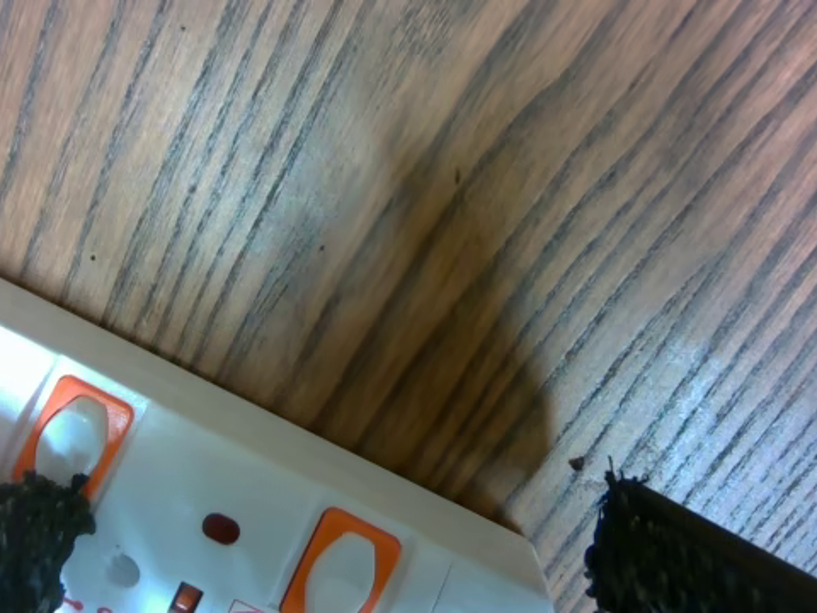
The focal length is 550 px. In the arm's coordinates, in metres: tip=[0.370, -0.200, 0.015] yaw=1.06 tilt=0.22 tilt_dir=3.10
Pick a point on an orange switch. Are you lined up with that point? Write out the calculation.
Orange switch: pixel (348, 564)
Where the gripper would land: (341, 481)
Gap right in the picture ≈ 0.002 m
Gap up in the picture ≈ -0.012 m
Picture right, in the arm's axes = (cos(yaw), sin(yaw)) = (cos(1.06), sin(1.06)) = (0.489, 0.872)
Picture up, in the arm's axes = (-sin(yaw), cos(yaw)) = (-0.872, 0.489)
Move = gap right * picture right + gap up * picture up = 0.002 * (0.489, 0.872) + (-0.012) * (-0.872, 0.489) = (0.011, -0.004) m
Target = tip + move = (0.370, -0.200) + (0.011, -0.004) = (0.381, -0.204) m
Length of the move = sqrt(0.011^2 + (-0.004)^2) = 0.012 m
Lined up (within 0.02 m)? 0.012 < 0.02, so yes
